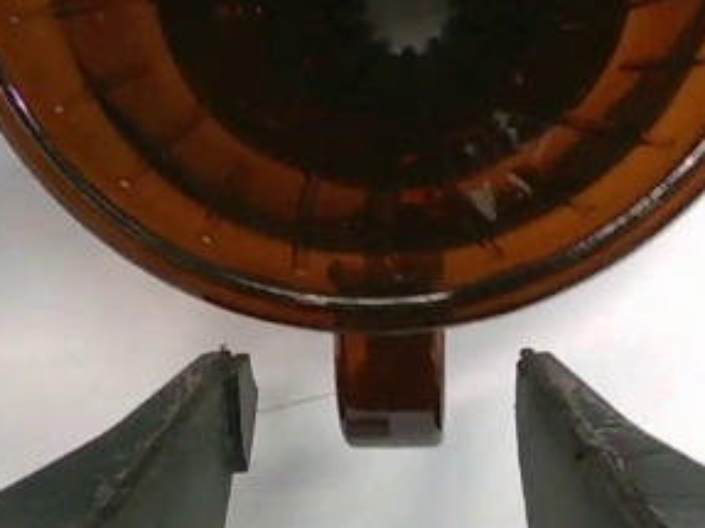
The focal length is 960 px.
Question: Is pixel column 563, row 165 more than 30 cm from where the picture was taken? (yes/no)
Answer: No.

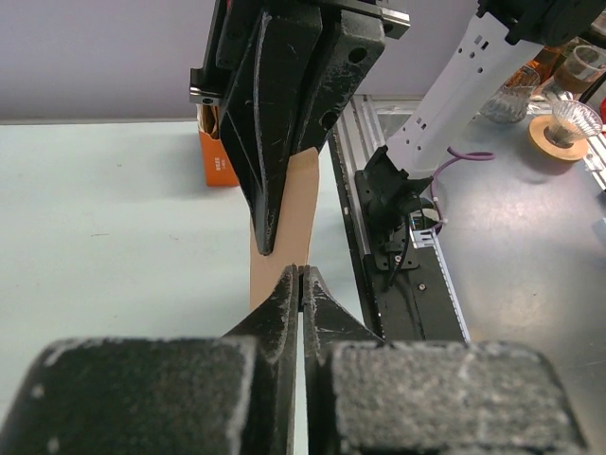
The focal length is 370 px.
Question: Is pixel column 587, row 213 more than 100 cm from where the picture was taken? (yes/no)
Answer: No.

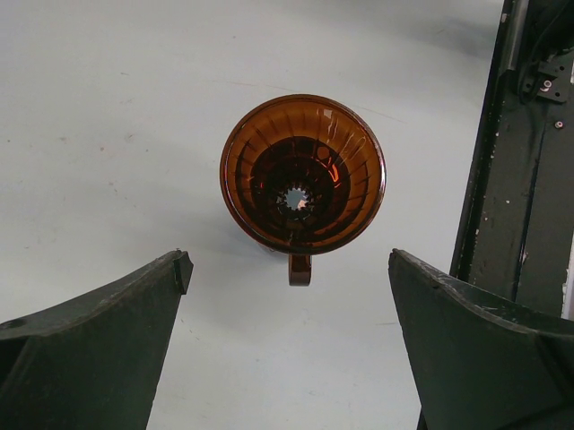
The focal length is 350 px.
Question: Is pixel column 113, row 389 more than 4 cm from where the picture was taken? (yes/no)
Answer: Yes.

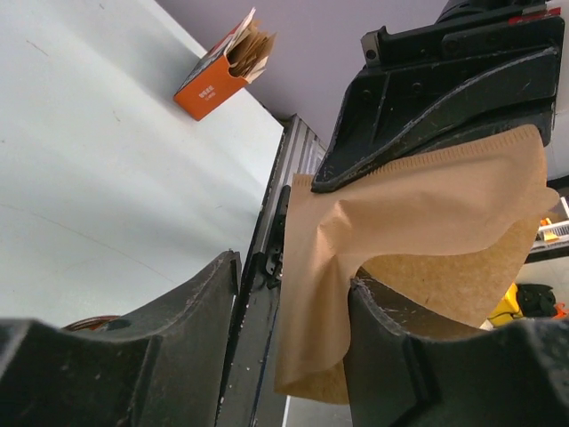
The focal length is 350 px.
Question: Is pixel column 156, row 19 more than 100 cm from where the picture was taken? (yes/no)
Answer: No.

